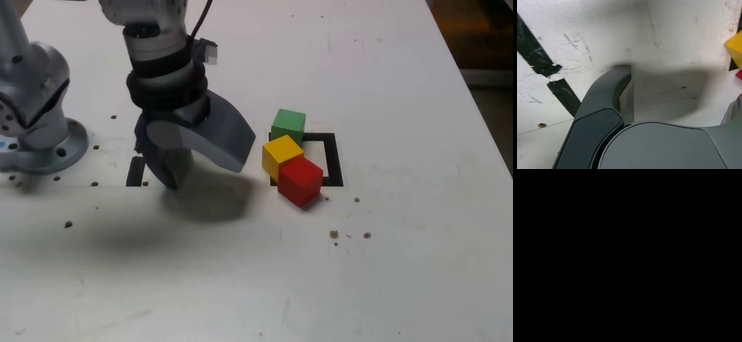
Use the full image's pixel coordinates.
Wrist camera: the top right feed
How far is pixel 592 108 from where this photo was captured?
0.077 metres

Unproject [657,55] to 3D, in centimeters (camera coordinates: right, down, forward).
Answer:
(2.6, -2.5, 11.9)

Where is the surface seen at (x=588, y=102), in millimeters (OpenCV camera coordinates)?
(-24, 11, 81)

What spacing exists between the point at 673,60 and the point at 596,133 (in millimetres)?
94

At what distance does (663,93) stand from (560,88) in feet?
0.338

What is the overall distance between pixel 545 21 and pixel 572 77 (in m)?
0.047

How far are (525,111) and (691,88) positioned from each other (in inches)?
6.89

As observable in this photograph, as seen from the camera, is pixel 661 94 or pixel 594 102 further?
pixel 661 94

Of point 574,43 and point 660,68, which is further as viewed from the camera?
point 660,68

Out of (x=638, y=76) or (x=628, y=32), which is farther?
(x=638, y=76)

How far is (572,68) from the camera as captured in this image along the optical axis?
11.6cm

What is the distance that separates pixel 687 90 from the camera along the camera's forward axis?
152 millimetres

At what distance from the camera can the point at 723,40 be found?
0.119 metres

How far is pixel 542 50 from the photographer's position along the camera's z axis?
4.06 inches

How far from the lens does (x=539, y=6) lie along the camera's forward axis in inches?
3.39

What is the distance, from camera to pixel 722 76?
0.147 metres

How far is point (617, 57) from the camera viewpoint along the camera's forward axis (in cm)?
11.6
